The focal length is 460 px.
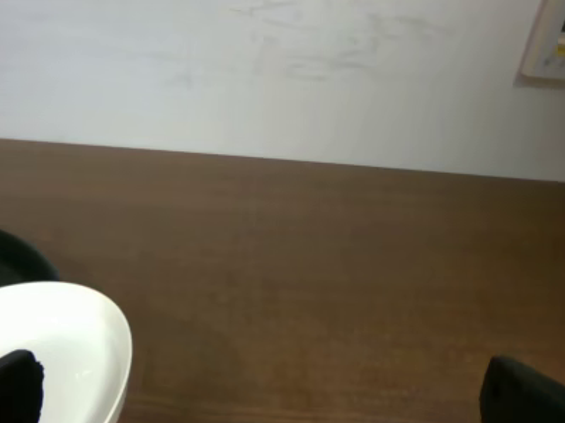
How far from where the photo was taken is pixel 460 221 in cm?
52.3

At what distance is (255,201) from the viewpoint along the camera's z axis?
519 millimetres

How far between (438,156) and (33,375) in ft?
1.968

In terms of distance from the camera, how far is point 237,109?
0.601 m

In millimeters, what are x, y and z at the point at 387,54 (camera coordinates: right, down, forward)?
(126, -191, 561)

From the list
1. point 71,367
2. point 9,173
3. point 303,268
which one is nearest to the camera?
point 71,367

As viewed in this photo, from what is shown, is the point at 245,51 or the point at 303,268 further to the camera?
the point at 245,51

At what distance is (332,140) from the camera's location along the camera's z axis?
0.618 m

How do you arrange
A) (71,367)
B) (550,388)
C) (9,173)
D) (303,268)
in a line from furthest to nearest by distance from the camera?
1. (9,173)
2. (303,268)
3. (71,367)
4. (550,388)

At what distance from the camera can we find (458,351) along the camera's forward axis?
34.9 centimetres

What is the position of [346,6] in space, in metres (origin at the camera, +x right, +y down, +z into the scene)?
(0.074, -0.240, 0.538)

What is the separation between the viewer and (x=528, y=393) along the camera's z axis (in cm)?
8.1

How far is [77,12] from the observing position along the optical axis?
0.539 m

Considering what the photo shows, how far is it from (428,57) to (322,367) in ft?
1.334

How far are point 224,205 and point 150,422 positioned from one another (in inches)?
10.65

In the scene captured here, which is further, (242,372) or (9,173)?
(9,173)

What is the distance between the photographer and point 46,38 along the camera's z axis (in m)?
0.551

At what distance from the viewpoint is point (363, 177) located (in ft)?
1.971

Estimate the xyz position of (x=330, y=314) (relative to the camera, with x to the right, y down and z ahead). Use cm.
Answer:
(3.8, 8.2, 37.0)

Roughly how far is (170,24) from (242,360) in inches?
16.45

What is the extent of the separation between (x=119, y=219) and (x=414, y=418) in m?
0.324

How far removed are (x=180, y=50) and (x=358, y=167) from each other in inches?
10.92
